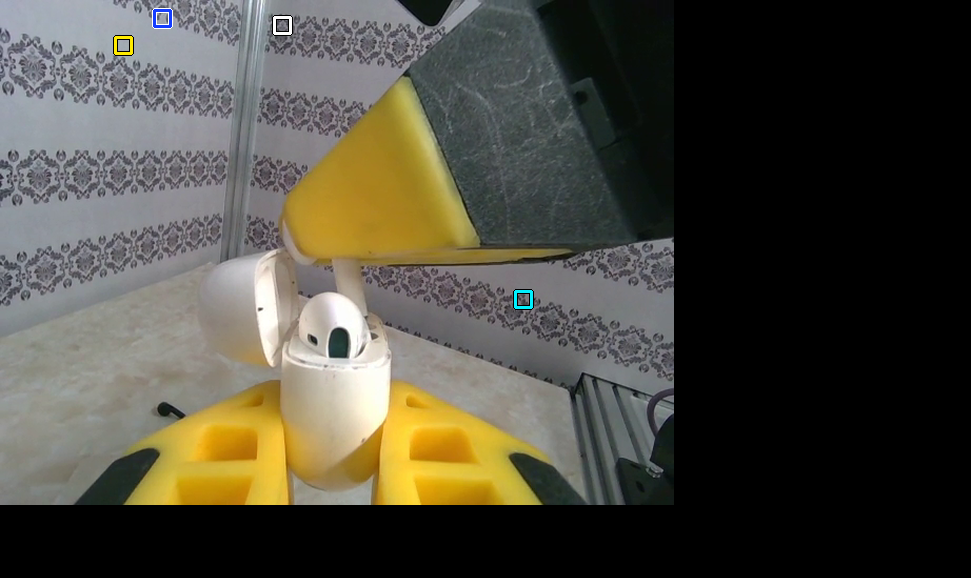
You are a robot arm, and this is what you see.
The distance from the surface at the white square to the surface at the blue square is nine inches.
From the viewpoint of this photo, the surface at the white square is thirty-one inches away.
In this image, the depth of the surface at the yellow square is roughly twenty-four inches.
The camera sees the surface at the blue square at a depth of twenty-five inches.
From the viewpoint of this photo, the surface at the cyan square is twenty-eight inches away.
